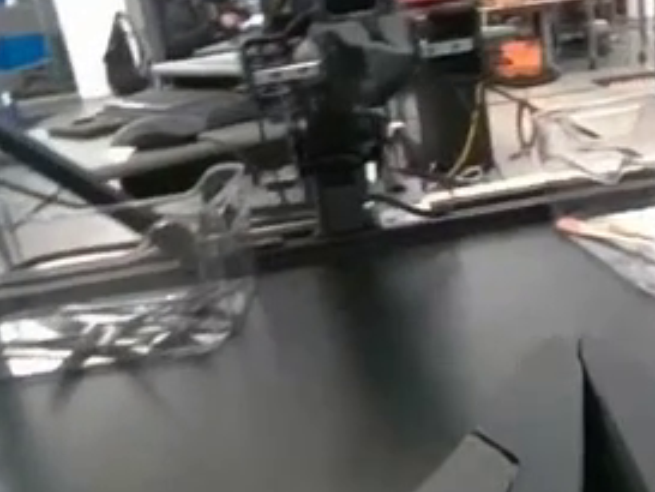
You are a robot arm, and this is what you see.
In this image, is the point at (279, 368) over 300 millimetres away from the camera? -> yes
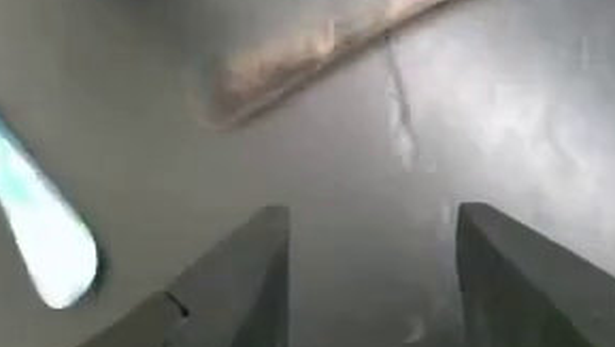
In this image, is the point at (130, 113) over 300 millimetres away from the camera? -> no
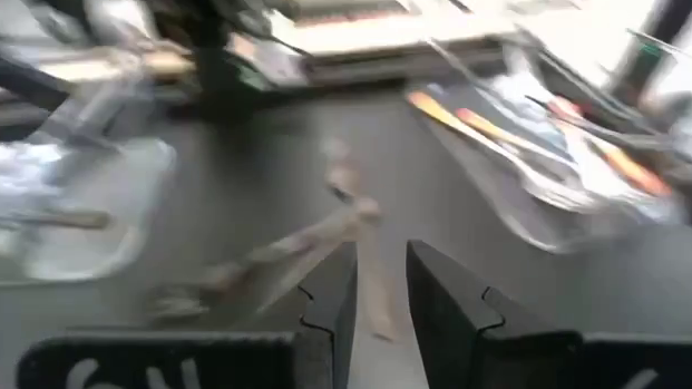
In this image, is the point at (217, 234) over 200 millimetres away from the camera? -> yes
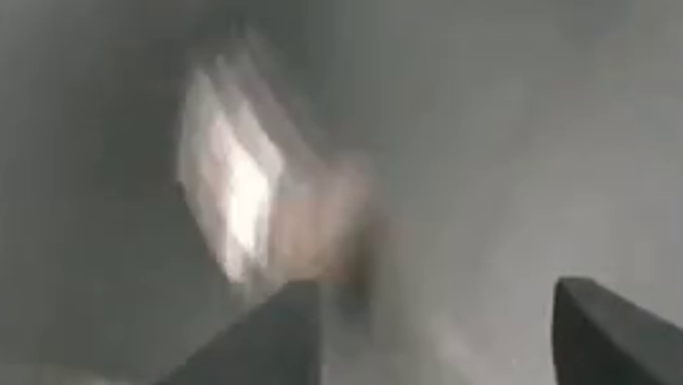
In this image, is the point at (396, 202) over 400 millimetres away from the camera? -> no
